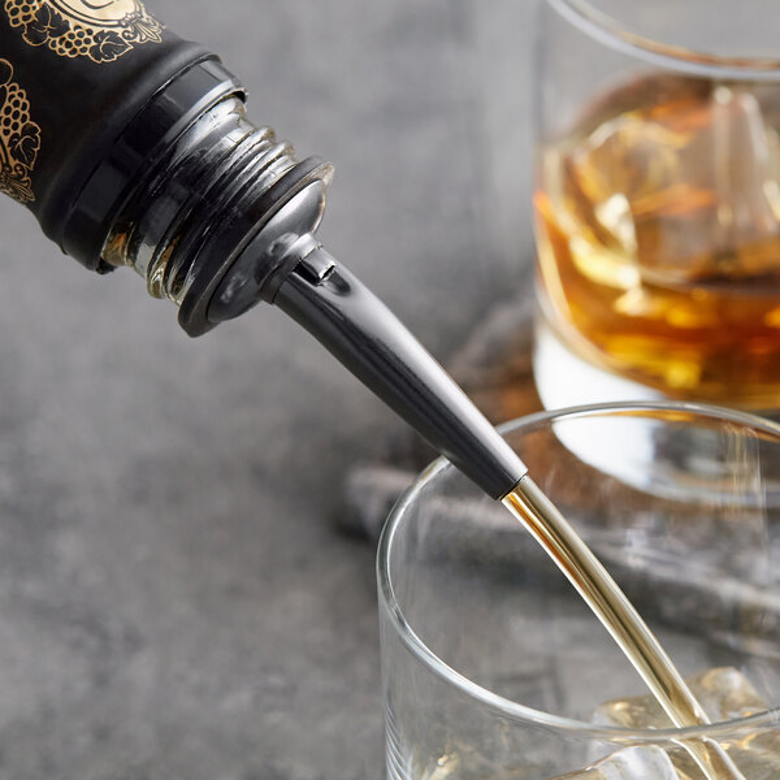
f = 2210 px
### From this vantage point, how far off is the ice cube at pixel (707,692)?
~397mm

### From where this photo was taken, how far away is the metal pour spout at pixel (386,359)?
~366mm

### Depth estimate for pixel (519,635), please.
~422mm

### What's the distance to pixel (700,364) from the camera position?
~506mm

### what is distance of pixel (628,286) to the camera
~509mm

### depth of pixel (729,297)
~497mm

